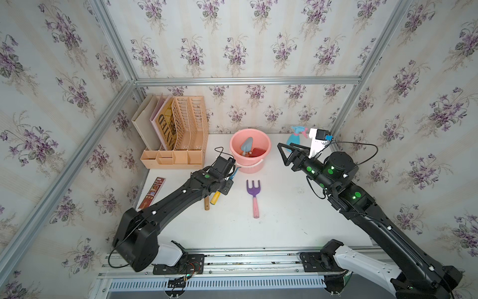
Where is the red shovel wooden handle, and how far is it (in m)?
(256, 152), 0.996 m
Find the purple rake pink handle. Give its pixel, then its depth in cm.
(254, 190), 95.4 cm
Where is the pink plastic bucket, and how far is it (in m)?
(249, 148), 1.045 m
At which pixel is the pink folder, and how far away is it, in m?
(162, 102), 0.948 m
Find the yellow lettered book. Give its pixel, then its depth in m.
(165, 123), 0.972 m
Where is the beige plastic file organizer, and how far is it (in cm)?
(190, 119), 108.0 cm
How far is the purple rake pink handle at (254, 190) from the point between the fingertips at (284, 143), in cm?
40.5
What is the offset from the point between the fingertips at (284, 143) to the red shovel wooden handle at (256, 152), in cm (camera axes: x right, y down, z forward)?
-6.7, 3.2, 36.4
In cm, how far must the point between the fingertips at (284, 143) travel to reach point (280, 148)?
4.7
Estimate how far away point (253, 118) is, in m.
1.195
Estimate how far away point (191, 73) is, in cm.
96.2
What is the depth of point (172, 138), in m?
1.065
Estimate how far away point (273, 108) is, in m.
1.143
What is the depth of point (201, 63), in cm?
92.8
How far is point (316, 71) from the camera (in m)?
0.965
